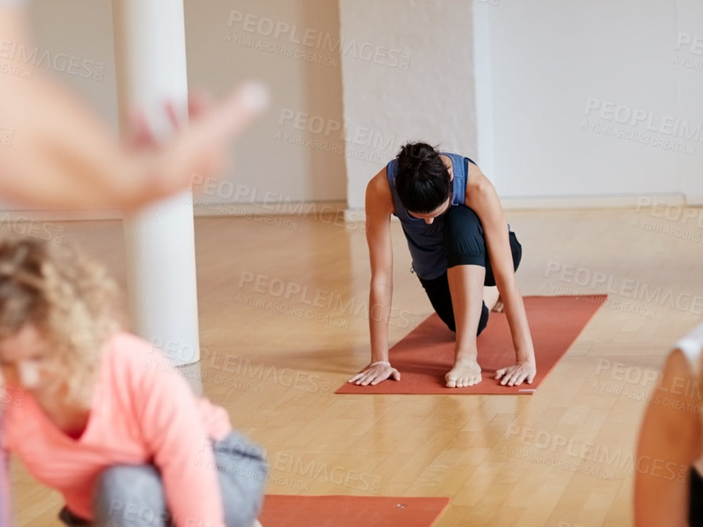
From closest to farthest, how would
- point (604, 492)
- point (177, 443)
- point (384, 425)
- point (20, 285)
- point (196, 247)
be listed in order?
point (20, 285) < point (177, 443) < point (604, 492) < point (384, 425) < point (196, 247)

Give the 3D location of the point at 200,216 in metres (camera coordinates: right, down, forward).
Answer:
(-1.12, -0.35, 9.93)

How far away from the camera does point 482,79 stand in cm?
904

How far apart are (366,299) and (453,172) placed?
2.05 meters

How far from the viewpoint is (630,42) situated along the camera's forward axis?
8.88 m

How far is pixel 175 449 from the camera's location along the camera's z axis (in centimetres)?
219

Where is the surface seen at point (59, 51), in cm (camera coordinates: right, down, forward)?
(-221, -160, 1002)

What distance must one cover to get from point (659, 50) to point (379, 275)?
16.4 feet

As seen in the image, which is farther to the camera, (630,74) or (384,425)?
(630,74)

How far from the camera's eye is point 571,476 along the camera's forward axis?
140 inches

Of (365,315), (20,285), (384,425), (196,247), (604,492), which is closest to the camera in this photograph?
(20,285)

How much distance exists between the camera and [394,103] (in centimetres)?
900

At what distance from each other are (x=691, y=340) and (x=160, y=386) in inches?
33.2

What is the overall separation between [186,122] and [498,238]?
3.77 meters

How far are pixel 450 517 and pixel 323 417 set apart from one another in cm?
106

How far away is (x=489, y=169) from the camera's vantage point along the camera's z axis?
30.2ft

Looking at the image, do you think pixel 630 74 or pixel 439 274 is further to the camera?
pixel 630 74

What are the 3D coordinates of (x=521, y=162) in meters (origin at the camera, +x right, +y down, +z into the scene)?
(1.16, -0.70, 9.27)

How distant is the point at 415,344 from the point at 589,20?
4.39 metres

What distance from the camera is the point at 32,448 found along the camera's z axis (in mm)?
2272

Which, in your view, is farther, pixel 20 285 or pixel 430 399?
pixel 430 399

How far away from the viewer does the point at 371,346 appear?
484 centimetres

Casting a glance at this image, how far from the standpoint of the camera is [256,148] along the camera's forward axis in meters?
9.78
